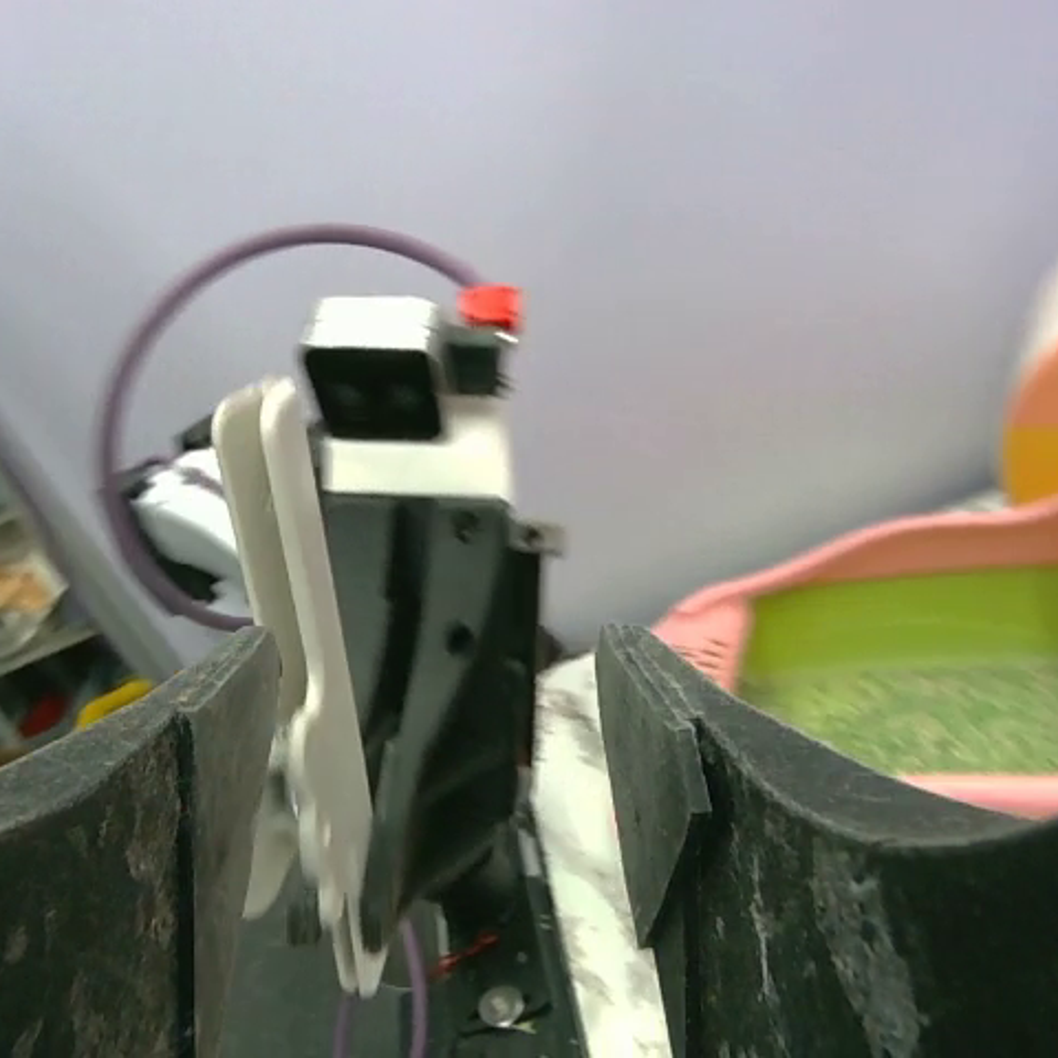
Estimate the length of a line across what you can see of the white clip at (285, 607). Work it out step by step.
Actual size ≈ 10.5 cm
Opposite edges: (265, 382), (310, 883)
Apparent size = √((310 - 265)² + (883 - 382)²) = 503 px
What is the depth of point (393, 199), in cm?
69.2
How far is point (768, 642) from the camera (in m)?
0.717
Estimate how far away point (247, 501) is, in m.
0.167
